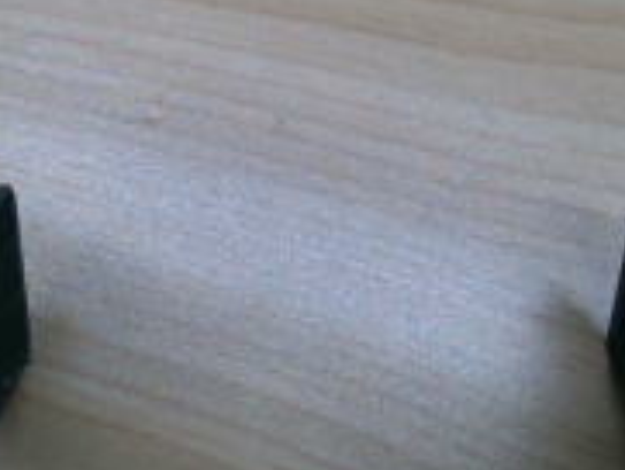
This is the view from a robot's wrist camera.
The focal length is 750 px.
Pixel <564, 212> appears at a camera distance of 11.4 cm.
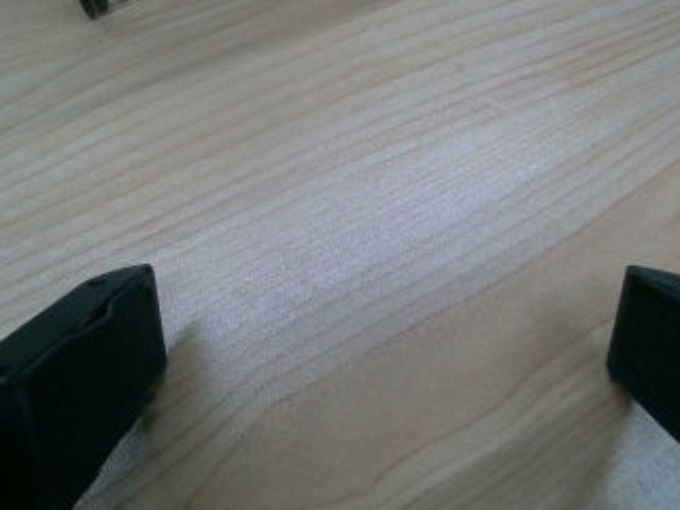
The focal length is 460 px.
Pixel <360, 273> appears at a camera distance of 10.6 cm.
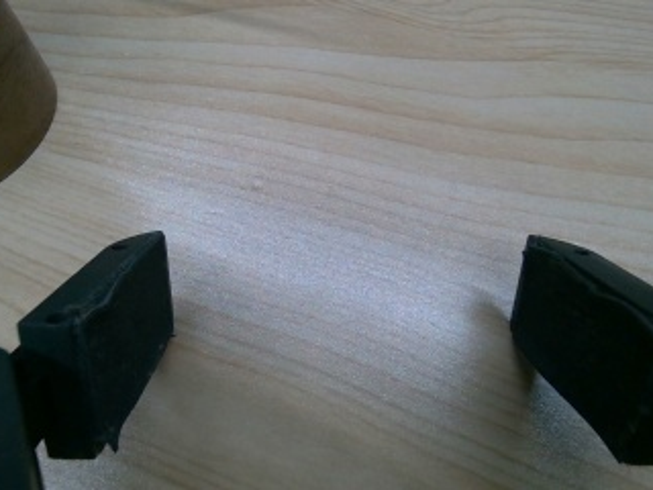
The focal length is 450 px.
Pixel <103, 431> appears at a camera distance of 6.2 cm.
